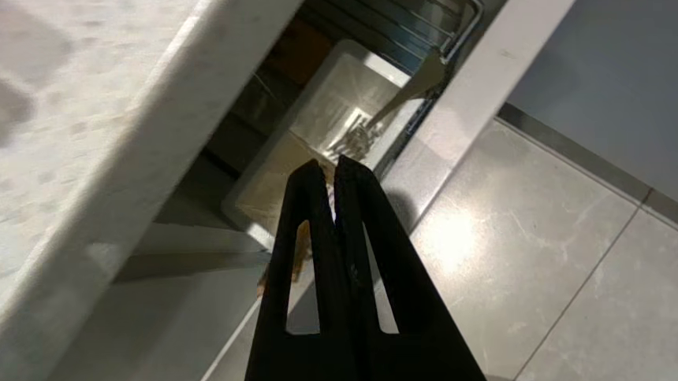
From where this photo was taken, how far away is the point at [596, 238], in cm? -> about 93.0 centimetres
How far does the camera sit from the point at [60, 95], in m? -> about 0.127 metres
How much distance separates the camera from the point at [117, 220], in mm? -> about 142 millimetres
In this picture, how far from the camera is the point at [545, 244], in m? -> about 0.945 metres
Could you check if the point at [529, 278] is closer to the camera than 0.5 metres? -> nope
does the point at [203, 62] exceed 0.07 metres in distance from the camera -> yep
